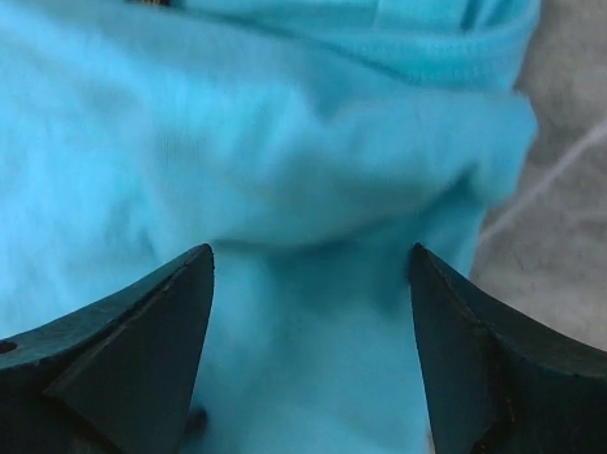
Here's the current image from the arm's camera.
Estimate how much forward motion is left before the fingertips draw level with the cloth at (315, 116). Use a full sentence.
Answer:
The forward distance from the fingertips along the gripper's pointing direction to the cloth at (315, 116) is 1.1 centimeters.
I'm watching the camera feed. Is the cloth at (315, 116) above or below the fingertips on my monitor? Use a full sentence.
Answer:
The cloth at (315, 116) appears above the fingertips in the frame.
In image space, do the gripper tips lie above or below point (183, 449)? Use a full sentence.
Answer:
The gripper tips appear above point (183, 449) in the image.
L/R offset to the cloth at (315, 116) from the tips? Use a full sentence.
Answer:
The side offset from the fingertips to the cloth at (315, 116) works out to 0.2 centimeters right.
